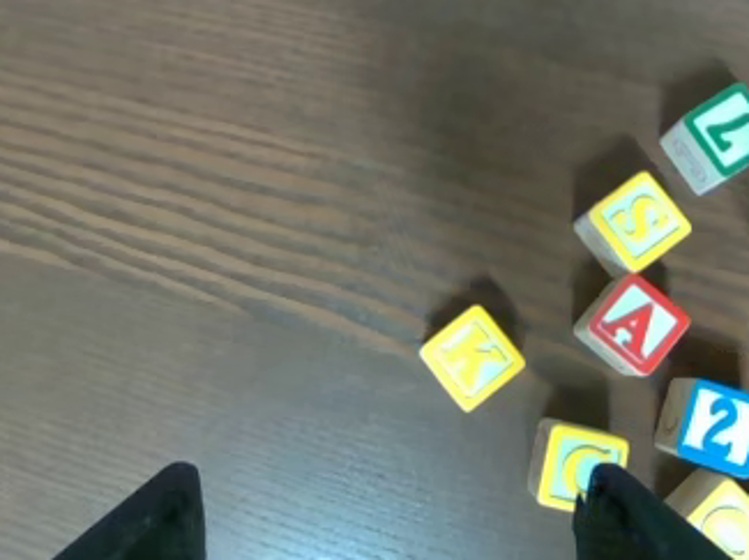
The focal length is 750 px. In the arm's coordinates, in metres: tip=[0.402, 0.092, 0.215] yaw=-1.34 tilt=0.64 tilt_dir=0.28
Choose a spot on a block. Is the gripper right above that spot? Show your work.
Block: pixel (724, 137)
Where the gripper would land: (398, 422)
Offset right in the picture: about 0.128 m
Offset up in the picture: about 0.113 m
Picture right, in the arm's axes = (cos(yaw), sin(yaw)) = (cos(-1.34), sin(-1.34)) = (0.229, -0.973)
Picture up, in the arm's axes = (-sin(yaw), cos(yaw)) = (0.973, 0.229)
Move = offset right * picture right + offset up * picture up = 0.128 * (0.229, -0.973) + 0.113 * (0.973, 0.229) = (0.139, -0.099) m
New position = tip + move = (0.402, 0.092) + (0.139, -0.099) = (0.541, -0.007) m
Distance to move = sqrt(0.139^2 + (-0.099)^2) = 0.171 m
Lined up (within 0.02 m)? 0.171 >= 0.02, so no
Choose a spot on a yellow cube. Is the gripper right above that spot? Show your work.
Yellow cube: pixel (473, 358)
Where the gripper would land: (398, 422)
Offset right in the picture: about 0.029 m
Offset up in the picture: about 0.026 m
Picture right, in the arm's axes = (cos(yaw), sin(yaw)) = (cos(-1.34), sin(-1.34)) = (0.229, -0.973)
Picture up, in the arm's axes = (-sin(yaw), cos(yaw)) = (0.973, 0.229)
Move = offset right * picture right + offset up * picture up = 0.029 * (0.229, -0.973) + 0.026 * (0.973, 0.229) = (0.032, -0.022) m
New position = tip + move = (0.402, 0.092) + (0.032, -0.022) = (0.434, 0.070) m
Distance to move = sqrt(0.032^2 + (-0.022)^2) = 0.039 m
Lined up (within 0.02 m)? 0.039 >= 0.02, so no
